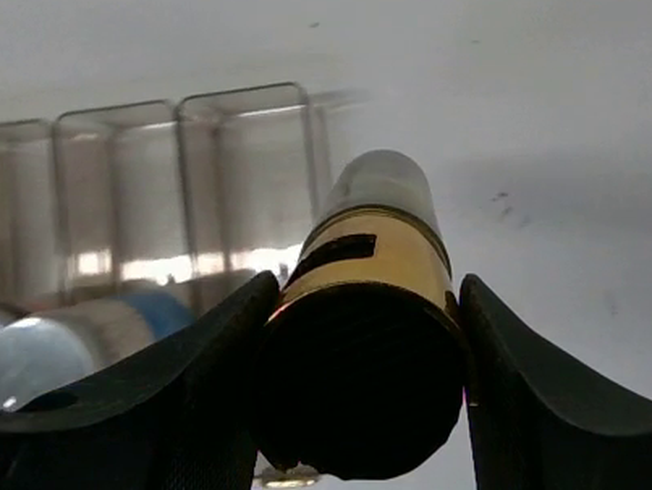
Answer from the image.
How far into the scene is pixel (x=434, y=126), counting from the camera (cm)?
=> Roughly 41.3 centimeters
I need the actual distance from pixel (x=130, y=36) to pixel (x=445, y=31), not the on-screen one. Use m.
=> Roughly 0.221 meters
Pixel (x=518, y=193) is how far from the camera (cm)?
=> Roughly 40.4 centimeters
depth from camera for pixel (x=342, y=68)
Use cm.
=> Roughly 42.4 centimeters
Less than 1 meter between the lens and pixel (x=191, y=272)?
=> Yes
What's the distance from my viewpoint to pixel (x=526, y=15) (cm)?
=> Roughly 39.9 centimeters
